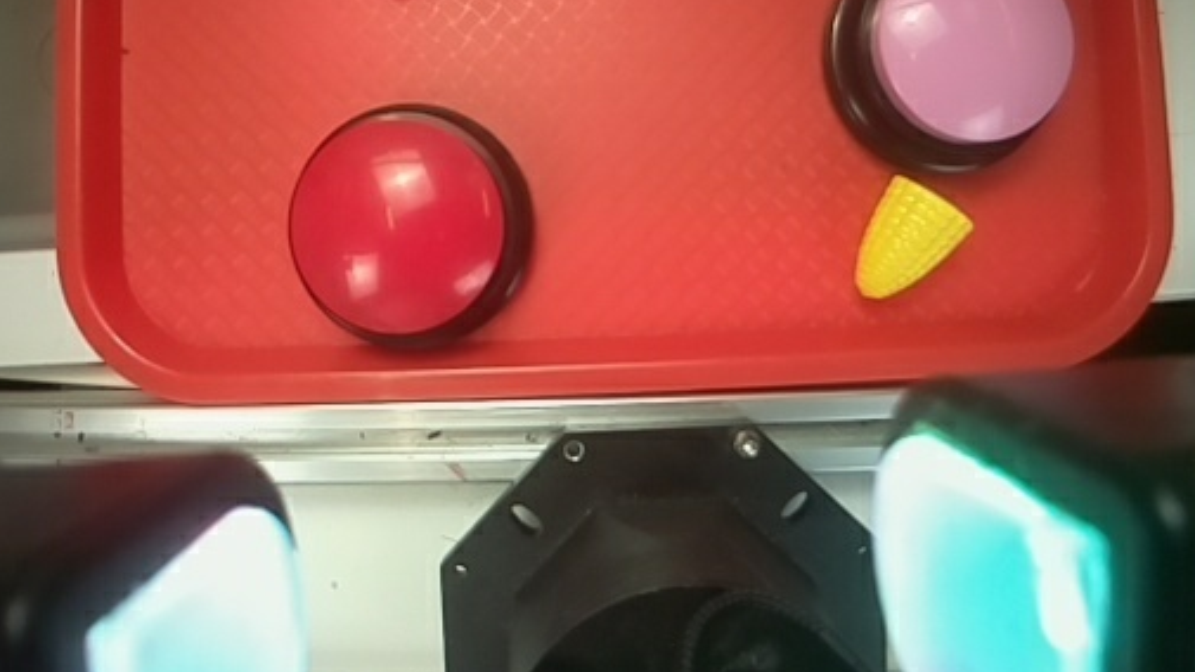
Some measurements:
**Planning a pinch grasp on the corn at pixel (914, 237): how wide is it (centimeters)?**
about 2.8 cm

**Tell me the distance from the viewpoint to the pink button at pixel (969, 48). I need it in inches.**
about 10.3 in

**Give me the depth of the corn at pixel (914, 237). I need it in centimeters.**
about 27.0 cm

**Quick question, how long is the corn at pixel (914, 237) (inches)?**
about 1.7 in

